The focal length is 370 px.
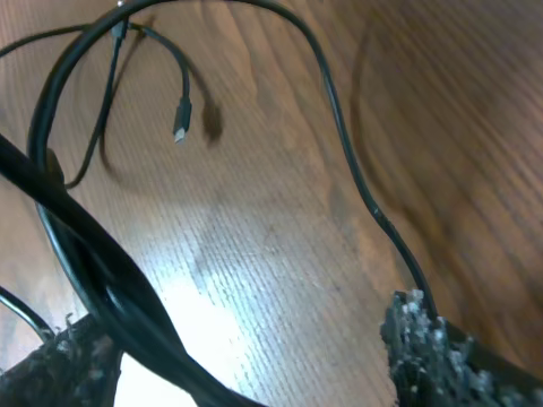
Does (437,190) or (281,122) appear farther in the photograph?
(281,122)

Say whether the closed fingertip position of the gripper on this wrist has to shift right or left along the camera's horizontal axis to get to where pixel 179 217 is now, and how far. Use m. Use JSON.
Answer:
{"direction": "left", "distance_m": 0.052}

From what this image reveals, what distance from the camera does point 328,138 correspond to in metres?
0.216

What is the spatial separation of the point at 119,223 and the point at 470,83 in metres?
0.226

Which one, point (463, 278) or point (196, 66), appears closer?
point (463, 278)

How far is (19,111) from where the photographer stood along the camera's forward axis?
0.299 m

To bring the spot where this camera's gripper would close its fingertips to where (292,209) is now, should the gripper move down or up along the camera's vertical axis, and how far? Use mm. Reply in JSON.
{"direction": "up", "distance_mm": 31}

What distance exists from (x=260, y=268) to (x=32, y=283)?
0.564 feet

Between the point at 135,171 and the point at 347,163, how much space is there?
14.3cm

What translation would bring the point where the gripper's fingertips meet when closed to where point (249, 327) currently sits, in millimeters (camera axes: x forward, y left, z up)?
(107, 6, -34)

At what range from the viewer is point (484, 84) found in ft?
0.653

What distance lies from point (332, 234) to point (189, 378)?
0.131 m

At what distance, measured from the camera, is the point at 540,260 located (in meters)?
0.174

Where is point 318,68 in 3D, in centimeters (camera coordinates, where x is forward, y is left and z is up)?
(22.9, -2.9, 8.4)

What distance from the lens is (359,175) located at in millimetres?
206

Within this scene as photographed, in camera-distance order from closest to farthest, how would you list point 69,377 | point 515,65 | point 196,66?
point 69,377 → point 515,65 → point 196,66

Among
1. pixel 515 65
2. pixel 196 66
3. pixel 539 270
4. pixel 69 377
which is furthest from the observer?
pixel 196 66

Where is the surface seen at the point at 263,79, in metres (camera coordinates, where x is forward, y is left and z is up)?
(0.238, 0.006, 0.080)

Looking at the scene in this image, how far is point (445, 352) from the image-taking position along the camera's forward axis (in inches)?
2.89

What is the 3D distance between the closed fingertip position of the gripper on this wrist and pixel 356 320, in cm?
10.8

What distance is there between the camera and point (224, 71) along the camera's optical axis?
9.76 inches

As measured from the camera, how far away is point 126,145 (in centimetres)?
25.7

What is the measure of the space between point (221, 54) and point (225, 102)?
38mm

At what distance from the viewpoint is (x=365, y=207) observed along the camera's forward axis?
201 millimetres

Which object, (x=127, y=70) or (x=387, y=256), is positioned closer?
(x=387, y=256)

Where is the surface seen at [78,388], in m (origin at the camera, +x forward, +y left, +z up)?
(0.078, 0.043, -0.041)

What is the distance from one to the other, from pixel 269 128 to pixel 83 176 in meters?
0.144
